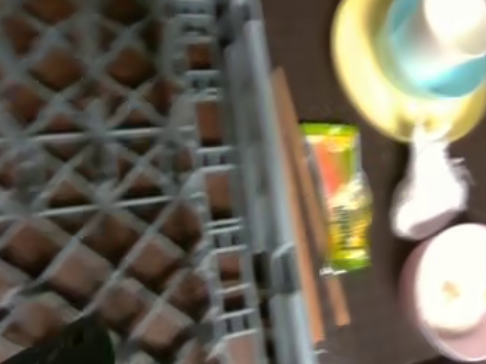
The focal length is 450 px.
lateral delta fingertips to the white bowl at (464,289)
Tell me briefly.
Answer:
15.2cm to the right, approximately.
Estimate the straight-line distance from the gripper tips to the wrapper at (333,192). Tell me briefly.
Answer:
32.3cm away.
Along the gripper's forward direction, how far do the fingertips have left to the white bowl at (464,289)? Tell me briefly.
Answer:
27.7cm along the approach axis.
